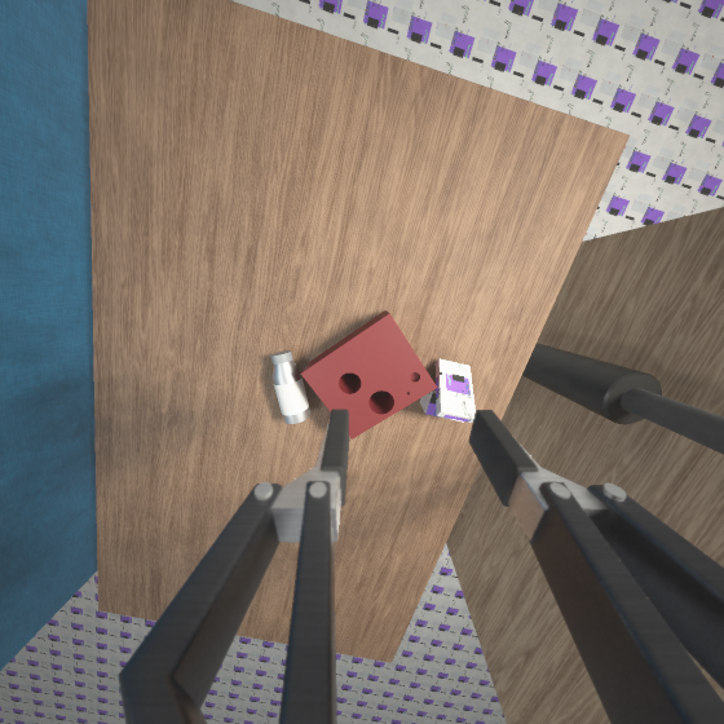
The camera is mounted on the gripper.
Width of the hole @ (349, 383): 1.2 in
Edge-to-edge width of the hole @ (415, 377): 0.5 in
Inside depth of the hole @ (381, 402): 2.4 in
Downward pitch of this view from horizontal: 75 deg
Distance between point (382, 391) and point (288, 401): 5.8 in
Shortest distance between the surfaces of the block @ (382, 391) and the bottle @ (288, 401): 0.6 in
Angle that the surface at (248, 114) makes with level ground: 0 deg
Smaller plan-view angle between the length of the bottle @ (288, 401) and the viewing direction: 10 deg
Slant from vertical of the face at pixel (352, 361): 90 deg
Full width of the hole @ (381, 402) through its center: 1.4 in
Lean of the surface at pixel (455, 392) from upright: 40 deg
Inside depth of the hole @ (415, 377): 0.3 in
